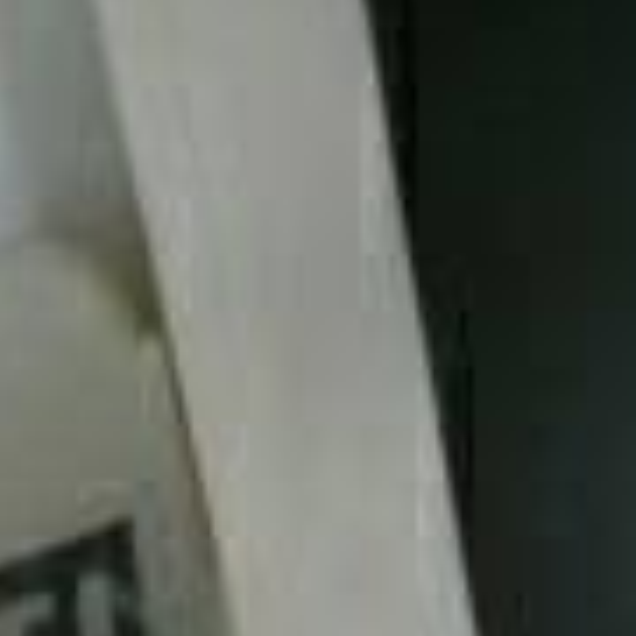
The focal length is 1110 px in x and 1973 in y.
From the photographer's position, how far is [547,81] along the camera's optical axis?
0.159 meters

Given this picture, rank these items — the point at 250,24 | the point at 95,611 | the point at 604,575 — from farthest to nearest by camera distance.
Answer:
the point at 604,575, the point at 250,24, the point at 95,611

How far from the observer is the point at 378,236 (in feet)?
0.413

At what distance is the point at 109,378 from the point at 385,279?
0.031 meters

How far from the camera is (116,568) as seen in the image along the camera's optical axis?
9.5 centimetres

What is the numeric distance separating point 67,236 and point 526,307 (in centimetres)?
6.6

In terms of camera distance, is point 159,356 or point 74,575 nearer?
point 74,575

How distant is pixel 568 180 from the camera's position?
16.3 cm

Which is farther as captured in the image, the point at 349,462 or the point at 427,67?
the point at 427,67

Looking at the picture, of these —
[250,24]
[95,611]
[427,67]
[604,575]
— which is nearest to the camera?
[95,611]

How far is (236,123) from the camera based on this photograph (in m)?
0.119

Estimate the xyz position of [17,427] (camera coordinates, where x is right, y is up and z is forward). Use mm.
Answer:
(-31, -7, 114)

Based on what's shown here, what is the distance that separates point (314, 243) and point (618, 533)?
0.234 feet

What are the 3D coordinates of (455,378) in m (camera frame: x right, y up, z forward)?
(0.019, -0.005, 0.163)

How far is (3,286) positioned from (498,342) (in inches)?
2.78

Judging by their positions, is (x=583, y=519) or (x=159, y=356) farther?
(x=583, y=519)

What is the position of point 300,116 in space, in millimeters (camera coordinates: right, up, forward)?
(-2, 12, 121)

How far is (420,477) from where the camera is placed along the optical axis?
0.133 metres

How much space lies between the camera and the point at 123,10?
11.3cm

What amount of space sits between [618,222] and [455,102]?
27mm

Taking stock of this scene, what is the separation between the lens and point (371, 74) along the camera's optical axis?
0.401 ft

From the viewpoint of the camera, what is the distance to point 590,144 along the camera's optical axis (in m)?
0.163

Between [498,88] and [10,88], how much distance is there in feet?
0.216
